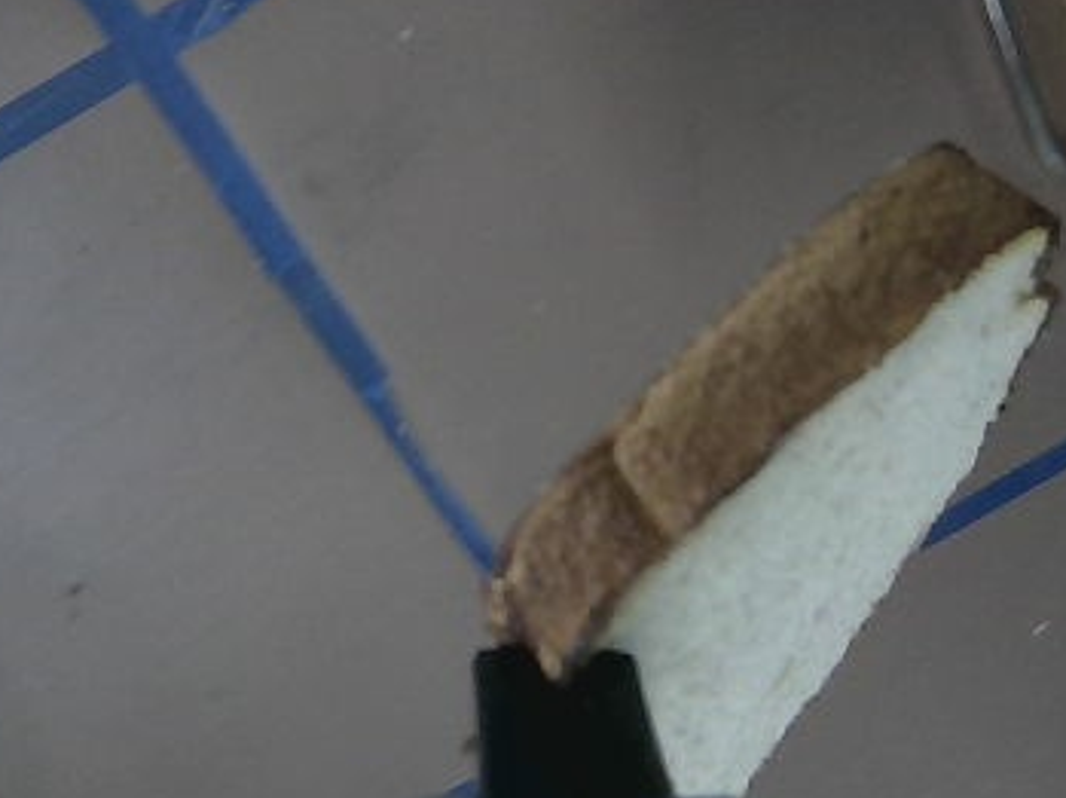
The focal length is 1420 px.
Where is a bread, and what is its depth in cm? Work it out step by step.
Pixel: (731, 533)
Opposite edges: (632, 654), (991, 174)
Span in pixels = √((991 - 632)² + (654 - 174)²) = 599 px
Actual span ≈ 7.0 cm
Depth = focal length × actual span / span in pixels = 1420 × 7.0 / 599 = 16.6 cm
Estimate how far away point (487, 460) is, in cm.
36.5
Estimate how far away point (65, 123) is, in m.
0.305
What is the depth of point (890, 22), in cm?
33.6
